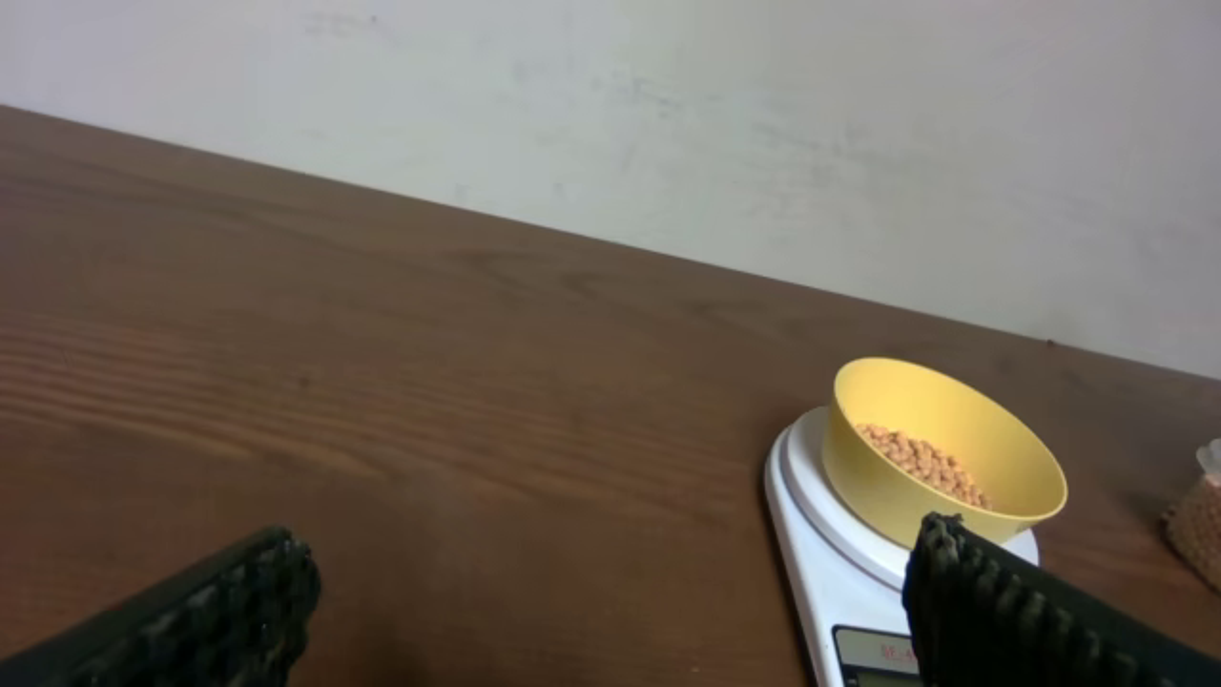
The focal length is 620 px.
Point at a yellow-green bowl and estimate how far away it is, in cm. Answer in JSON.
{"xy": [901, 397], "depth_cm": 37.1}
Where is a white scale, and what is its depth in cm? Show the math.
Location: (846, 563)
Endpoints: (786, 569), (889, 540)
Apparent size = sqrt((889 - 786)^2 + (569 - 540)^2) = 107 px
Actual size: about 5.2 cm
Distance = focal length * actual size / apparent size = 620 * 5.2 / 107 = 30.1 cm
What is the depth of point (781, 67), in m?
0.544
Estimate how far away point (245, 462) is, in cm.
28.8
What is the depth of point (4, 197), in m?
0.413
